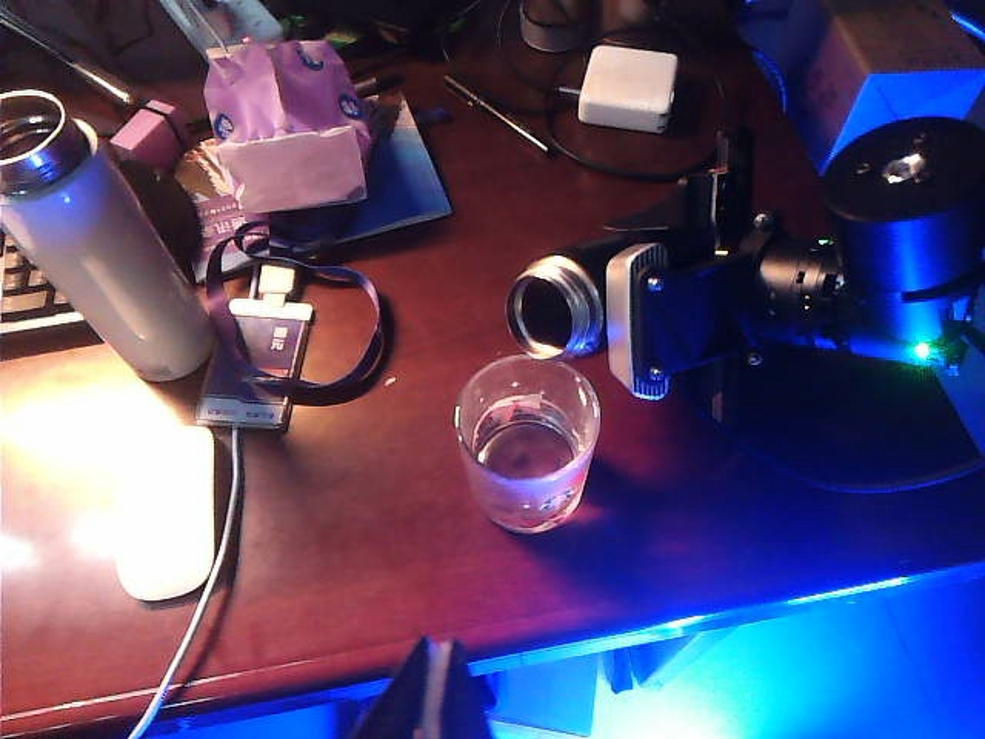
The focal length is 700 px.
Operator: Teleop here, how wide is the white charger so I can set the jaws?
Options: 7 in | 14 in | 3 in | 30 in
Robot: 3 in
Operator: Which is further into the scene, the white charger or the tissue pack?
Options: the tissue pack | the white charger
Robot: the white charger
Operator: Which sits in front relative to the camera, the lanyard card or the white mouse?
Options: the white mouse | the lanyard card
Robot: the white mouse
